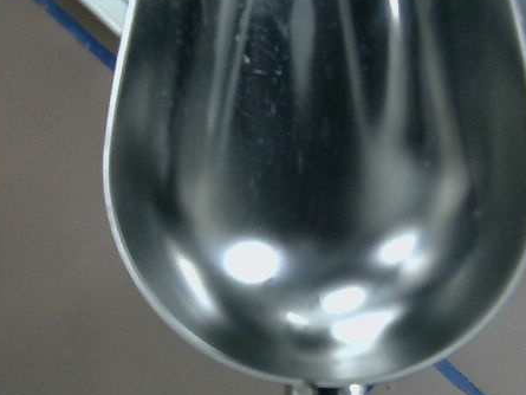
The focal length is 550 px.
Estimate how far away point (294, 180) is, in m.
0.146
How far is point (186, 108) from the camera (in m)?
0.144
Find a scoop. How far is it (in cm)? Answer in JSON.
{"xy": [324, 156], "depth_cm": 14.7}
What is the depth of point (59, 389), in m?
0.335
